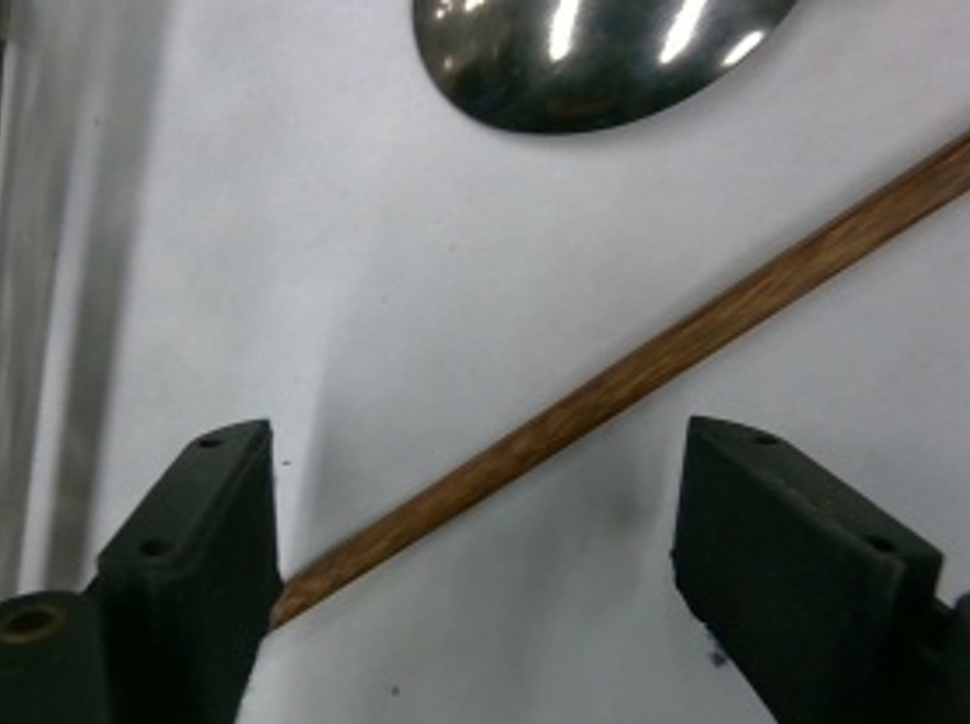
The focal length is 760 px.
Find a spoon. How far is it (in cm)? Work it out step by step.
Location: (548, 64)
Edge pixels: (425, 66), (737, 66)
Size in the image = 737 - 425 = 312 px
Physical size ≈ 4.3 cm
Depth = focal length · physical size / size in the image = 760 · 4.3 / 312 = 10.5 cm
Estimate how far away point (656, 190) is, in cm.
10.9
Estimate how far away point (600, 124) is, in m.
0.107
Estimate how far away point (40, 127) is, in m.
0.117
